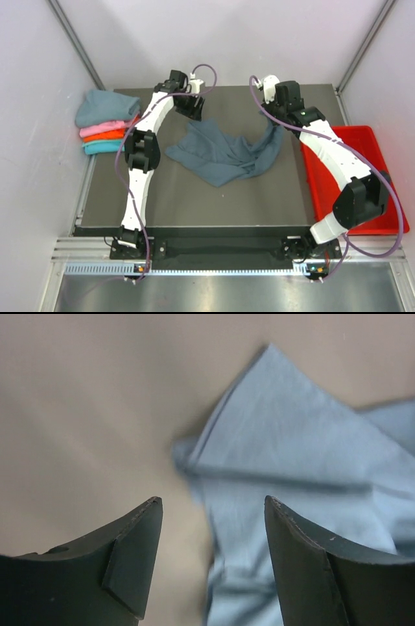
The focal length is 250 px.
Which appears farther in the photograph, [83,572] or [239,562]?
[239,562]

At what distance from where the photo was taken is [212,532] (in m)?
0.226

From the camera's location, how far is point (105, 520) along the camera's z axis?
0.205m

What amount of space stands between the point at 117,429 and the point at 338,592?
0.564 ft

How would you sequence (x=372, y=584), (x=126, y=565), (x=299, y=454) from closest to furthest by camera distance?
(x=372, y=584) < (x=126, y=565) < (x=299, y=454)

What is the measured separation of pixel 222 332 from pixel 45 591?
0.184 m

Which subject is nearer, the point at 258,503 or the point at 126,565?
the point at 126,565

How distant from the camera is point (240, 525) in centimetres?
23.0

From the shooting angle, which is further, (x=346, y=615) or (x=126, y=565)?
(x=126, y=565)

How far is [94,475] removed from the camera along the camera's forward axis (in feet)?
0.634

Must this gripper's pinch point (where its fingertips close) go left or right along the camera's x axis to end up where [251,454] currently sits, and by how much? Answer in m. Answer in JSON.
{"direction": "right", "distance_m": 0.033}

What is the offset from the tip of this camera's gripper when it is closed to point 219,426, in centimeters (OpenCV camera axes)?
(0.6, -5.3, 5.1)

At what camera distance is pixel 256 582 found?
9.92 inches

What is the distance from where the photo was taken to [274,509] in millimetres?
126

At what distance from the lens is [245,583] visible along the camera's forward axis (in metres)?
0.250

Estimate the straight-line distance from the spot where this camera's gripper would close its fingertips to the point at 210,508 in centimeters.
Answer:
7.1

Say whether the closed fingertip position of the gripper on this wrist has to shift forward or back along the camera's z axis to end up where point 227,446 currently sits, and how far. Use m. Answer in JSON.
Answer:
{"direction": "forward", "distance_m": 0.057}

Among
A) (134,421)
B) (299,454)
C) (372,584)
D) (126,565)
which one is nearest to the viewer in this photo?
(372,584)

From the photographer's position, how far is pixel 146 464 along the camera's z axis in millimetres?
198

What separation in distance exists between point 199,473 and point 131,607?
12.4 cm

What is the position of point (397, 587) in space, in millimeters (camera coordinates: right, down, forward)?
(34, 22, 46)

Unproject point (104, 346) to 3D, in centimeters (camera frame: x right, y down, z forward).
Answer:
(-7.2, -8.4, 17.0)

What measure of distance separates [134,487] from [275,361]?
148 mm

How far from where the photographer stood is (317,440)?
0.710ft

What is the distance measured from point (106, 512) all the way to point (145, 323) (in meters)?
0.143

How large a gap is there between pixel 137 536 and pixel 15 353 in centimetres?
15.2

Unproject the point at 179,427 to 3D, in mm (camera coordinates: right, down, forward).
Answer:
(-24, -33, 195)
